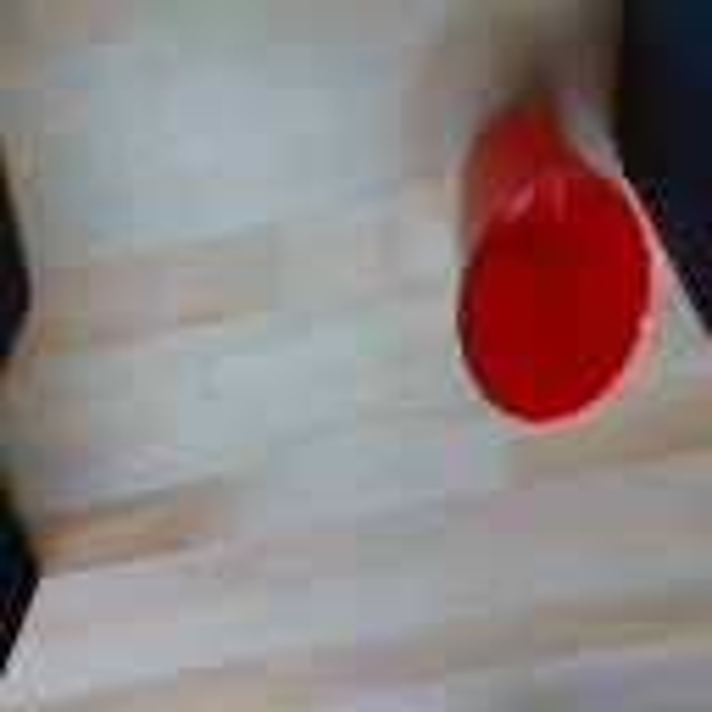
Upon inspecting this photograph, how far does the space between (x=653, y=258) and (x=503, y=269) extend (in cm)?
7.9

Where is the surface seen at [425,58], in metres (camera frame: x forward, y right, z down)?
(0.309, 0.031, -0.099)

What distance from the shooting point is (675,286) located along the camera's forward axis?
0.35 metres

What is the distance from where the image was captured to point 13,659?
44.7 cm

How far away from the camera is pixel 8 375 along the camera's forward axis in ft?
1.20

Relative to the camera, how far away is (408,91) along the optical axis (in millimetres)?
314

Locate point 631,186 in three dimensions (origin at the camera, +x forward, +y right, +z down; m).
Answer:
(0.329, 0.130, -0.060)

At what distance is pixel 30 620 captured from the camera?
0.43 meters

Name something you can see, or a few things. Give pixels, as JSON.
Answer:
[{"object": "red cup", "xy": [553, 286]}, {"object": "book", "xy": [675, 114]}]

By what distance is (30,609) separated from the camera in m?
0.43

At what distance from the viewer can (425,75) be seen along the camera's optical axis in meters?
0.31

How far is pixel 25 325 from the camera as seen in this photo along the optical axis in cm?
35.5

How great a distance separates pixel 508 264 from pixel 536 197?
27 mm
